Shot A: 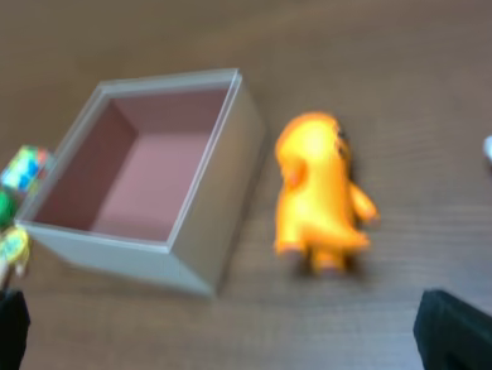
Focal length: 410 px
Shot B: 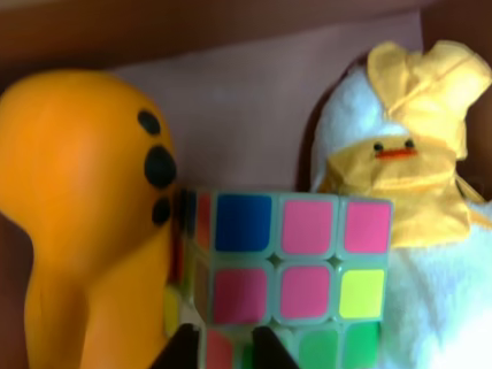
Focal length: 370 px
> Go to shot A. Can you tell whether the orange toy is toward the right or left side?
right
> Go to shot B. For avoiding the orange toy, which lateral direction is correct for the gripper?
right
